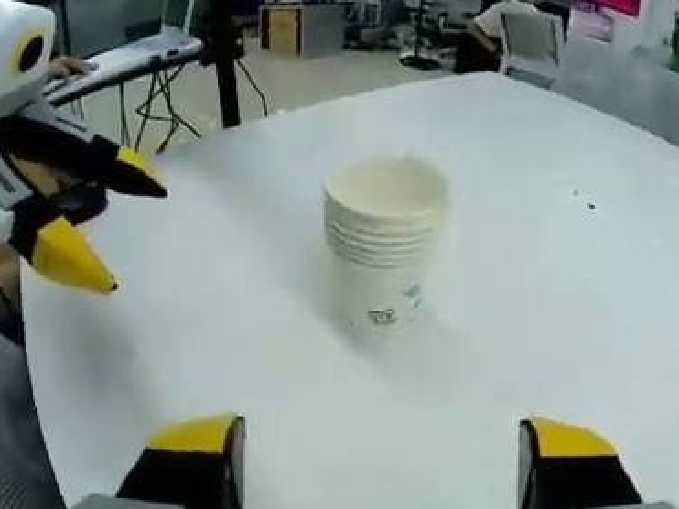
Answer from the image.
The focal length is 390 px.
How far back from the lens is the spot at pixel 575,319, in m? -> About 0.279 metres.
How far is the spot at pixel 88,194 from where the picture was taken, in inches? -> 15.9 inches.
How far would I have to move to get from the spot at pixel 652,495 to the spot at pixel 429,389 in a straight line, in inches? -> About 7.1 inches.
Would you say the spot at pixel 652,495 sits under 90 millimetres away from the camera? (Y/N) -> N
